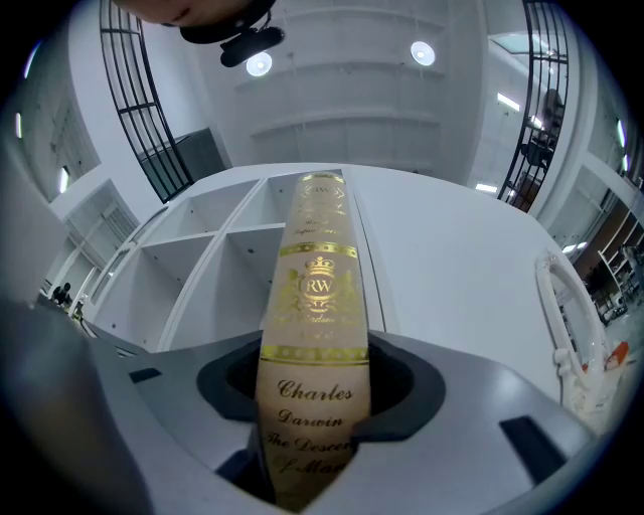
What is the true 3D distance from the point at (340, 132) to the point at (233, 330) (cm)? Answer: It comes to 441.3 cm.
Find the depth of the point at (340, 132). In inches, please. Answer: Around 125.5 in.
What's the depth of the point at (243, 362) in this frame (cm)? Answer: Roughly 6.3 cm from the viewpoint.
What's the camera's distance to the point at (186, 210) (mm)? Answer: Estimated at 533 mm.
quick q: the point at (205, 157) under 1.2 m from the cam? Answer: No.
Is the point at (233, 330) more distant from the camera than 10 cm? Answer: Yes.
